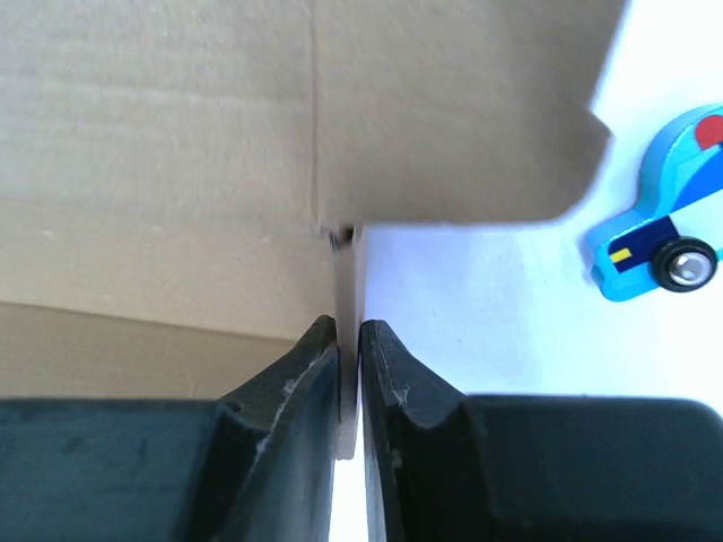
[request] What is the depth value of the small blue toy car at (654, 242)? Tell me briefly.
[reply] That's 5.0 inches.
[request] Relative to the camera, is the spot at (171, 245) farther off than the spot at (306, 468)? (Y/N)
[reply] Y
[request] Depth reading at the spot at (270, 356)? Tell me briefly.
[reply] The spot at (270, 356) sits about 7.3 inches away.
[request] Not the pixel distance, the real one: how far is the small blue toy car at (654, 242) from the spot at (270, 356)? Tell me briefly.
[reply] Around 5.6 inches, point to point.
[request] Estimate the camera's range to the spot at (594, 77). Tell me briefly.
[reply] Roughly 5.0 inches.
[request] Not the pixel distance, the real one: how far is the spot at (146, 206) from the spot at (538, 368)? Tell me briefly.
[reply] I get 6.5 inches.
[request] How far is the spot at (538, 368) from where the picture was taken? Tell me briefly.
[reply] 6.9 inches or so.
